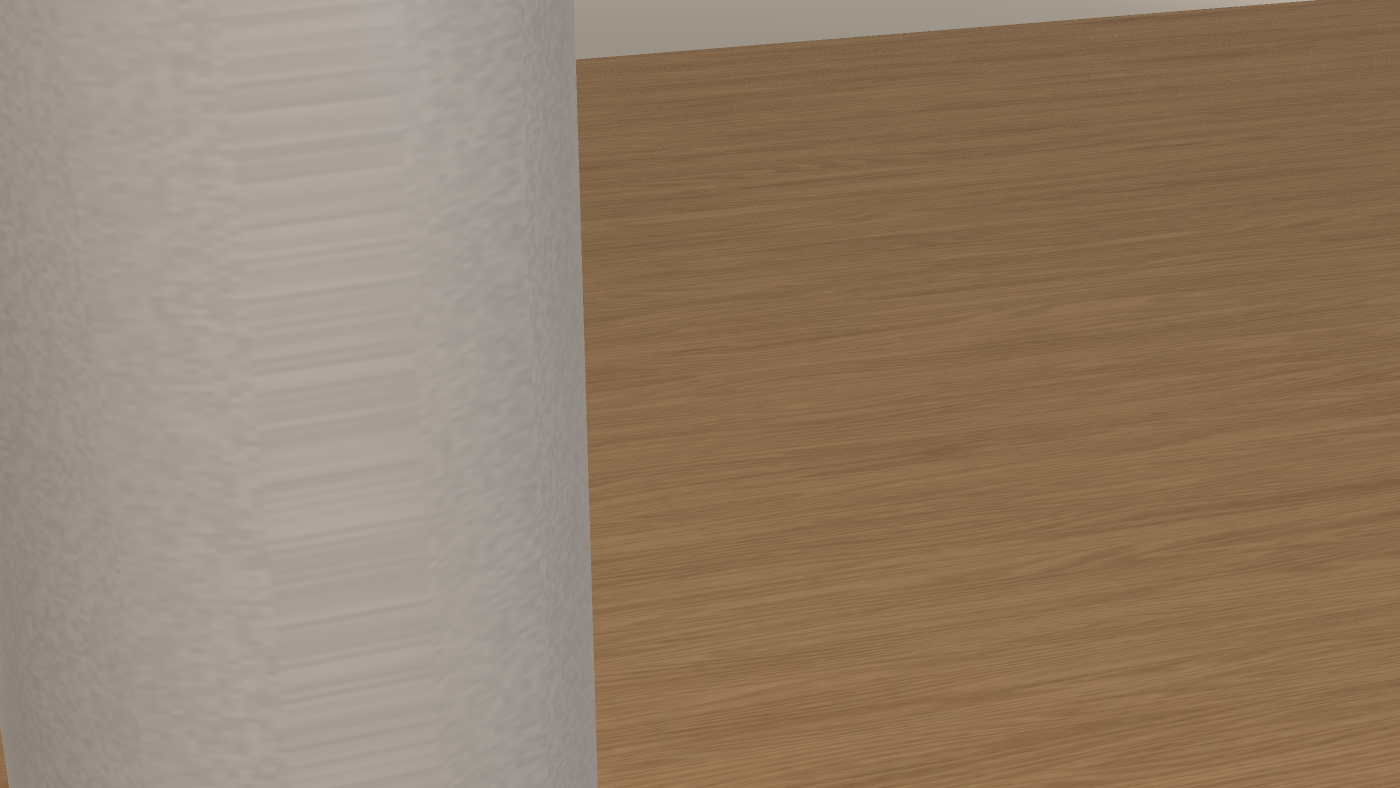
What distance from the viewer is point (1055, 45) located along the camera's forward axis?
512.3cm

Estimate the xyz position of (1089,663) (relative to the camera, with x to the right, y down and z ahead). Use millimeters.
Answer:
(415, 287, 2651)

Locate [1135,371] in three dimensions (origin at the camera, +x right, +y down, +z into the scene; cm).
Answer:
(60.1, -3.1, 343.5)

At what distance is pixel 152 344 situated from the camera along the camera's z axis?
278 millimetres

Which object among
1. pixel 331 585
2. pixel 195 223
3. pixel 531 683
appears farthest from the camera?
pixel 531 683

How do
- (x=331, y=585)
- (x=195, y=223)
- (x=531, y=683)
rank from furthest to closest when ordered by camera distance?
(x=531, y=683) > (x=331, y=585) > (x=195, y=223)

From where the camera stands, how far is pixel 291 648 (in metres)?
0.29

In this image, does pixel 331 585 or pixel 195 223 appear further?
pixel 331 585

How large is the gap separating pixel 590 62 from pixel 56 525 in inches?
186.79

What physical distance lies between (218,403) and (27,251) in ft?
0.09

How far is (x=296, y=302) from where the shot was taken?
277 mm

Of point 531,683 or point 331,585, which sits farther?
point 531,683

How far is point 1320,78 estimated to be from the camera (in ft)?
16.03

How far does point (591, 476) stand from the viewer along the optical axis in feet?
10.18

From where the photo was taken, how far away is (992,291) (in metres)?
3.74

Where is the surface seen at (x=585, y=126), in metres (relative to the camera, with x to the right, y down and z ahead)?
(-0.210, -0.490, 4.558)

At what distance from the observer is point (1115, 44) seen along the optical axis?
5.13 m

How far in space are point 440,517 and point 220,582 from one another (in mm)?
27

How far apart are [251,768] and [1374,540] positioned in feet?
9.09

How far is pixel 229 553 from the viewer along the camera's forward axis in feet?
0.94
